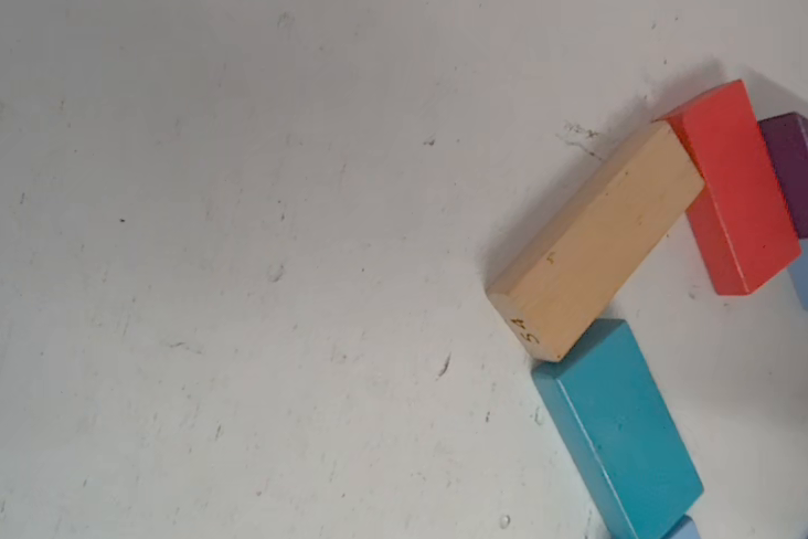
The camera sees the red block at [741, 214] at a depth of 24.6 cm.
